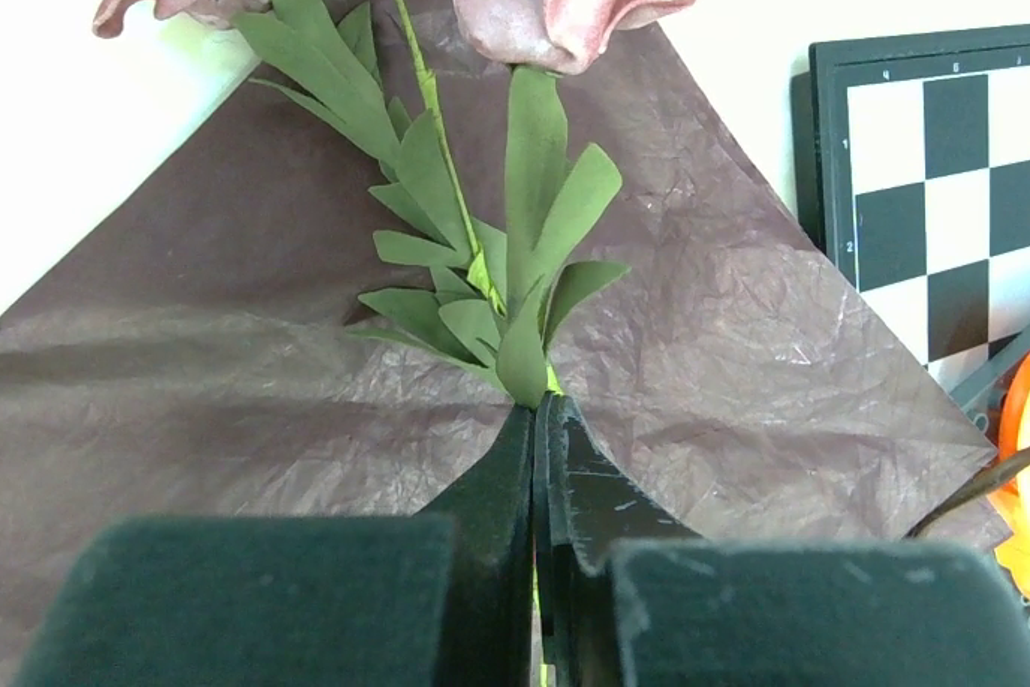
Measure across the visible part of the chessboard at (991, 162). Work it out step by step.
Physical span ~ 12.4 cm
Edge pixels: (980, 30), (1008, 340)
Span in pixels = sqrt((1008 - 980)**2 + (340 - 30)**2) = 311 px
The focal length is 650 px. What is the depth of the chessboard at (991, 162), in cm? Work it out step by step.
Depth = focal length * physical span / span in pixels = 650 * 12.4 / 311 = 25.9 cm
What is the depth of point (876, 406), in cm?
22.8
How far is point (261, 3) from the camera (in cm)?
14.2
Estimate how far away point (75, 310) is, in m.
0.148
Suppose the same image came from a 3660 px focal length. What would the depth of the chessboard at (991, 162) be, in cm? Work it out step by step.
Depth = focal length * physical span / span in pixels = 3660 * 12.4 / 311 = 145.9 cm
